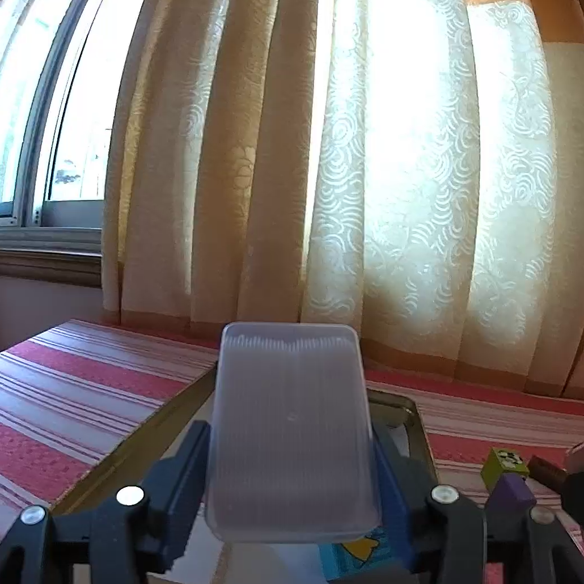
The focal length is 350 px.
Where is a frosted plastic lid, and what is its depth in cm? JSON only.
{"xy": [292, 435], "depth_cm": 10.5}
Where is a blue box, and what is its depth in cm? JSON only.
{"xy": [351, 557], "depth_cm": 14.8}
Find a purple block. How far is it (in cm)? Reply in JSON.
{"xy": [513, 494], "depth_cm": 20.2}
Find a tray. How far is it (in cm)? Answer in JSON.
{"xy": [402, 406], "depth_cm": 31.1}
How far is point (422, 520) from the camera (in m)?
0.07
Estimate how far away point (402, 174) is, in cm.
43.6
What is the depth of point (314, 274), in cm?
46.4
